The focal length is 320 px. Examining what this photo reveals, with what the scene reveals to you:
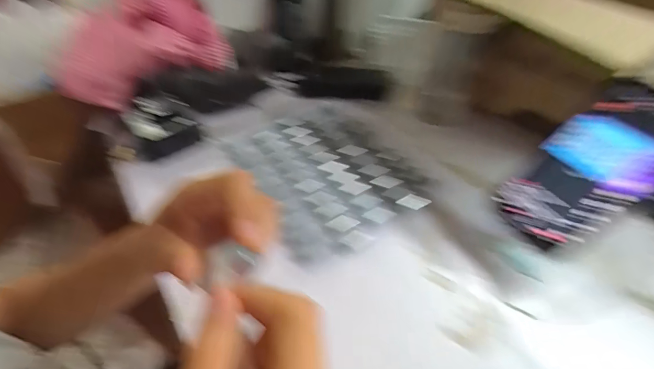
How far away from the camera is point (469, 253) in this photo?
347 millimetres

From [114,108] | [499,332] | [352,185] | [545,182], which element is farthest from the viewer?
[114,108]

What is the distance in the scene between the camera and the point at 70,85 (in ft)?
1.51

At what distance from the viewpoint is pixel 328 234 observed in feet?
1.15

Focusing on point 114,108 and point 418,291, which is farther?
point 114,108

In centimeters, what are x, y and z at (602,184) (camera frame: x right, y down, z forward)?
(25.3, 0.0, 29.3)

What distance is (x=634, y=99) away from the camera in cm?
29.2

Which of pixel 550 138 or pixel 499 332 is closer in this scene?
pixel 499 332

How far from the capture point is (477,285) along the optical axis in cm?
32.3

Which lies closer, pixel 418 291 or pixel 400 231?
pixel 418 291

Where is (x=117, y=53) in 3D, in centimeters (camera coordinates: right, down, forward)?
(-32.7, -20.4, 49.6)

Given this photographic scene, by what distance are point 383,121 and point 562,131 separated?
23.7 cm

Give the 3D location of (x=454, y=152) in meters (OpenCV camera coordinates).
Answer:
(0.182, -0.045, 0.454)

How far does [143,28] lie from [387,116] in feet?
1.48

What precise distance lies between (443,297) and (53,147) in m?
0.61

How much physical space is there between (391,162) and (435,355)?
0.24 meters

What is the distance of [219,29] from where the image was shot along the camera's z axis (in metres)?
0.52

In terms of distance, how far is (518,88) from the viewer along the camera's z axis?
1.505 ft

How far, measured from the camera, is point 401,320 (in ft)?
0.97

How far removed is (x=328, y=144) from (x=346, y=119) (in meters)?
0.07

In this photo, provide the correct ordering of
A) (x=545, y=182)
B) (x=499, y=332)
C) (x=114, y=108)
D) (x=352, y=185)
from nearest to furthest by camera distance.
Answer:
(x=499, y=332)
(x=545, y=182)
(x=352, y=185)
(x=114, y=108)

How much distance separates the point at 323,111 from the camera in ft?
1.73

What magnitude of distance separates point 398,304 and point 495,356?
91mm
